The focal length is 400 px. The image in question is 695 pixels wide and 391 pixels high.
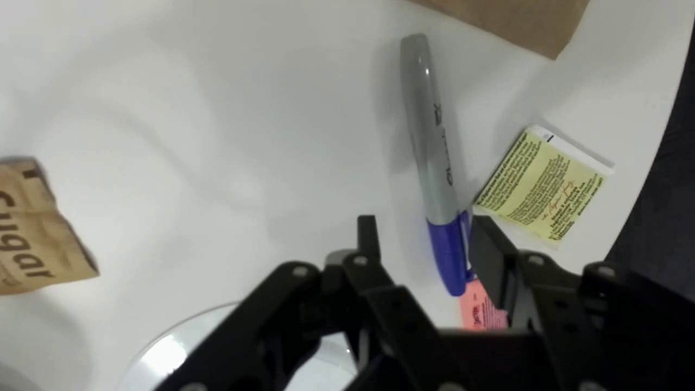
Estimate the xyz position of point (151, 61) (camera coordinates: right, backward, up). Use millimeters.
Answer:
(-78, -156, 53)

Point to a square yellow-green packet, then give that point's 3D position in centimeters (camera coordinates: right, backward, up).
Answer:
(543, 188), at (11.1, -22.9, 0.5)

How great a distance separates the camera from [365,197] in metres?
0.205

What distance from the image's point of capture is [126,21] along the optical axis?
14.9 cm

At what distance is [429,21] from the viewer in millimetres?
172

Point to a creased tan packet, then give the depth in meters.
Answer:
(41, 239), 0.176 meters

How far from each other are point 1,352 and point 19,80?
0.144 meters

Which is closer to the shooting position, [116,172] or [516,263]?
[516,263]

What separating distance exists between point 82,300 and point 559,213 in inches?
10.50

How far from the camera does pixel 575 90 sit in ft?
0.678

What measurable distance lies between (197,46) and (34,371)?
0.636 ft

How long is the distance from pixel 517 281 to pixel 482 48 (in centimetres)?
11.5

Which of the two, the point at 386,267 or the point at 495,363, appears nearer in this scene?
the point at 495,363

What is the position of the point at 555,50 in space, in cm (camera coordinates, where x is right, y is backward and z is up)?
(9.9, -19.3, 7.1)

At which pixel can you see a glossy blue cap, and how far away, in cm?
[448,253], 22.1 cm

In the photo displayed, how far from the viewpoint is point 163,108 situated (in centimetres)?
16.5

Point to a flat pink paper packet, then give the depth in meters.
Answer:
(481, 313), 0.259 meters

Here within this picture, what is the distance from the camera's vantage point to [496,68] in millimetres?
190

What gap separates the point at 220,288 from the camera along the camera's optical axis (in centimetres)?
21.1

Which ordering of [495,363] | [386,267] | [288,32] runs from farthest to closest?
1. [386,267]
2. [288,32]
3. [495,363]

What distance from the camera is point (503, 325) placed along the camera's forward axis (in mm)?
270
